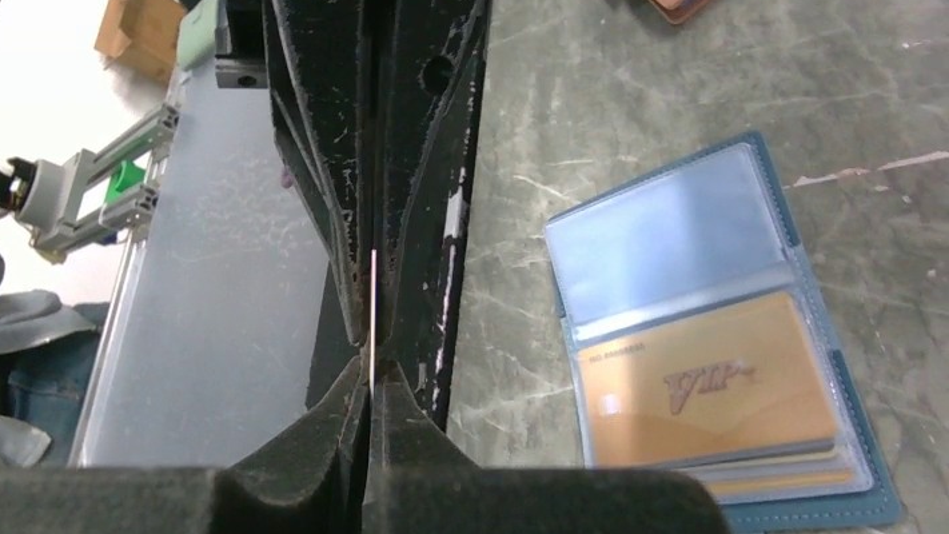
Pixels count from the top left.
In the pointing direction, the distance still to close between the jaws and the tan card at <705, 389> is 3.6 cm.
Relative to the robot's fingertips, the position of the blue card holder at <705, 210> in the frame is higher.
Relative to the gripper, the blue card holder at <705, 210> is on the right.
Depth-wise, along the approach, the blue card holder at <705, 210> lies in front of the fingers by 10.3 cm.
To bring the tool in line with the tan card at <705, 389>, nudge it right.
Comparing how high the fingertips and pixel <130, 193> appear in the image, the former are lower.
